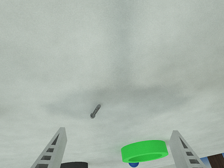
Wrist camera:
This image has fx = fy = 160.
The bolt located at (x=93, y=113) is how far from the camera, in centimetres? Roughly 18.7 cm from the viewpoint.
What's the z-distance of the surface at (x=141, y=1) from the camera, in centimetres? It's about 8.8 cm away.
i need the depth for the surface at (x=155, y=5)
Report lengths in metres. I'd say 0.091 m.
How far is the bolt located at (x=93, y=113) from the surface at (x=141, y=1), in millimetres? Close to 132 mm.
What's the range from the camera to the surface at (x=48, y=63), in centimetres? Estimated at 11.9 cm.
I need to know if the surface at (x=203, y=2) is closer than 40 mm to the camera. no
